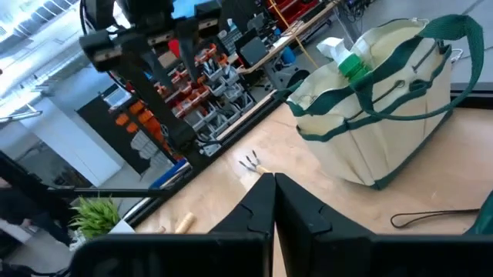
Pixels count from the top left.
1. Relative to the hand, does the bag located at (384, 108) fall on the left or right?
Right
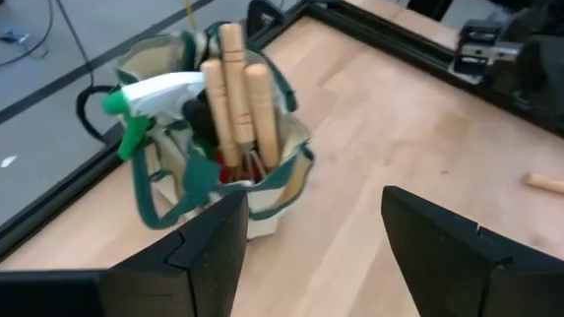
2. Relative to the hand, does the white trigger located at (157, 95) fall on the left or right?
Left
